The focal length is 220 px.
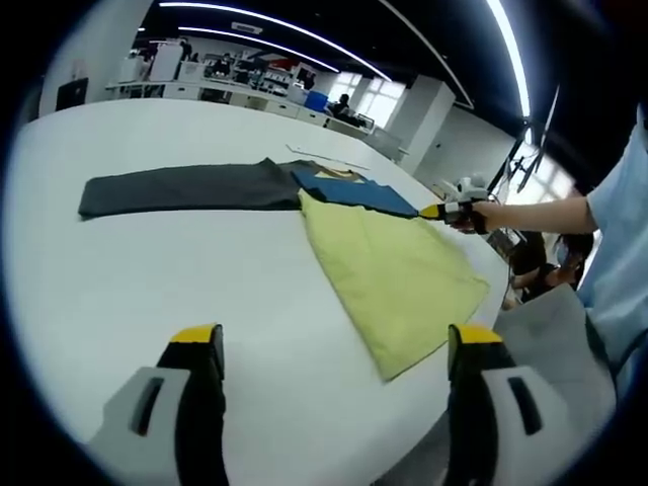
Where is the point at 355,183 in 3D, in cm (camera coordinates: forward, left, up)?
(45.5, -4.7, 11.8)

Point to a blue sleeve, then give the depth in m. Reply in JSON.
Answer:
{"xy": [354, 192], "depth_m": 0.406}

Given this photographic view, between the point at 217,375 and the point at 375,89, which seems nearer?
the point at 217,375

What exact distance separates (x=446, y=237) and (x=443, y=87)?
4.53 metres

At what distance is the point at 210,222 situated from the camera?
19.8cm

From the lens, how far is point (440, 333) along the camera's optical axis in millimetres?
208

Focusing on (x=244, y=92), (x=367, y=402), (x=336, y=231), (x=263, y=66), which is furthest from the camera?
(x=263, y=66)

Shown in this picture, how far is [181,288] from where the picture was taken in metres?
0.13

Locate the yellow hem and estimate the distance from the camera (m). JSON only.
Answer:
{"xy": [441, 334], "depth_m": 0.208}

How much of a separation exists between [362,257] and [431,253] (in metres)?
0.18

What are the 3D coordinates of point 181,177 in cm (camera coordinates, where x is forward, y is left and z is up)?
(23.0, 20.9, 8.2)

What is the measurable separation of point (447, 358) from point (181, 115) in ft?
2.65

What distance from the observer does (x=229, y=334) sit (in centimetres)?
12.4

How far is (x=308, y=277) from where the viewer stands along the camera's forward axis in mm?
202

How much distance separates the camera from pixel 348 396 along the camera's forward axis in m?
0.12

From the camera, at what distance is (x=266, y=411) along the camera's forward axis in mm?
93

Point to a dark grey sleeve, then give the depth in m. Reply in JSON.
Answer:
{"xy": [182, 189], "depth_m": 0.214}

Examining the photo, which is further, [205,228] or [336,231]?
[336,231]

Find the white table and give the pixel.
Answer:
(152, 284)

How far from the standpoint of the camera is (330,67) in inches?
219.17

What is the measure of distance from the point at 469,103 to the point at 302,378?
5.58 meters
